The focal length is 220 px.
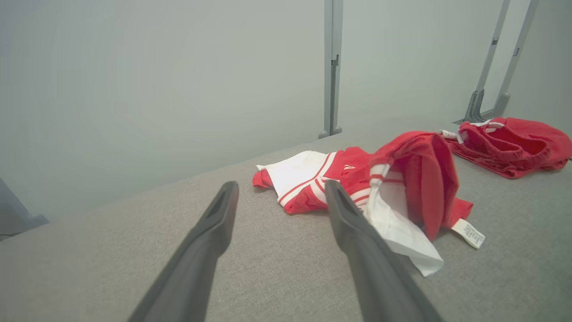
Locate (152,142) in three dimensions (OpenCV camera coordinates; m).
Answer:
(-0.369, -0.036, 0.614)

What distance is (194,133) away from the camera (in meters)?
0.655

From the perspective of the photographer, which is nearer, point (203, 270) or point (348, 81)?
point (203, 270)

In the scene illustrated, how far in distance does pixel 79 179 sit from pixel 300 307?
68.2 cm

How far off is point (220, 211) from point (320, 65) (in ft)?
2.446

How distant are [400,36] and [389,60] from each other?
0.094 m

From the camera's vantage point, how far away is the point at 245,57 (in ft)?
2.054

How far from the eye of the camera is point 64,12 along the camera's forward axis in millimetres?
425

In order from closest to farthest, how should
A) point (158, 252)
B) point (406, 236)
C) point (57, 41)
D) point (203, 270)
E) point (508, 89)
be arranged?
point (203, 270), point (406, 236), point (158, 252), point (57, 41), point (508, 89)

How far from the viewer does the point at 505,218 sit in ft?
0.844

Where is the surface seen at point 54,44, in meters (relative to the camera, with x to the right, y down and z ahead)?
(-0.489, -0.236, 0.438)

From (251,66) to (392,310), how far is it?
2.207ft

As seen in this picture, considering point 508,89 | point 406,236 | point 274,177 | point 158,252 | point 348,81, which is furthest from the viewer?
point 508,89

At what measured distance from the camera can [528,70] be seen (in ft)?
2.987

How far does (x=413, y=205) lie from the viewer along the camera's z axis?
0.223 m

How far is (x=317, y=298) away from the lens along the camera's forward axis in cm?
19.6

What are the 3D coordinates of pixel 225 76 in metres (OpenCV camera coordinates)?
(-0.169, -0.224, 0.623)

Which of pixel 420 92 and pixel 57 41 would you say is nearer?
pixel 57 41

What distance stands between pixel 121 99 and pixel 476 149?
75.2cm

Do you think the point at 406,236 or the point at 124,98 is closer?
the point at 406,236

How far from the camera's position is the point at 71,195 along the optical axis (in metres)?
0.579

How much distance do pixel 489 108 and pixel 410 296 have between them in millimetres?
1536

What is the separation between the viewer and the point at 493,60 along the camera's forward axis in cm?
105.8
